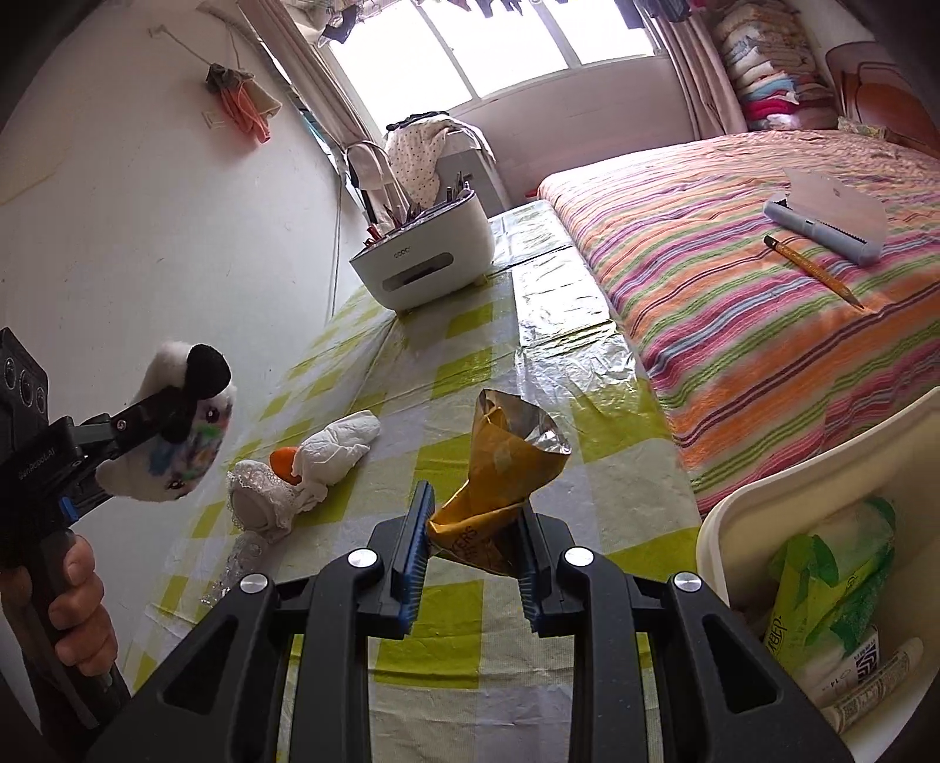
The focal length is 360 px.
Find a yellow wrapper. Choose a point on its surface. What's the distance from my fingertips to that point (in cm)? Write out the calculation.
Where the fingertips would meet: at (473, 498), depth ≈ 12.9 cm
Yellow wrapper: at (520, 451), depth ≈ 9.1 cm
Forward = object depth - fingertip depth = 9.1 - 12.9 = -3.8 cm
Right of the fingertips ≈ 1.2 cm
Down from the fingertips ≈ -2.3 cm
Distance = √(forward² + right² + down²) = √((-3.8)² + 1.2² + (-2.3)²) = 4.6 cm
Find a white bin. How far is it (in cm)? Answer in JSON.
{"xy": [726, 542], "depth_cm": 11.5}
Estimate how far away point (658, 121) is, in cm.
173.7
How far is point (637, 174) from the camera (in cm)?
68.1
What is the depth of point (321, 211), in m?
1.197
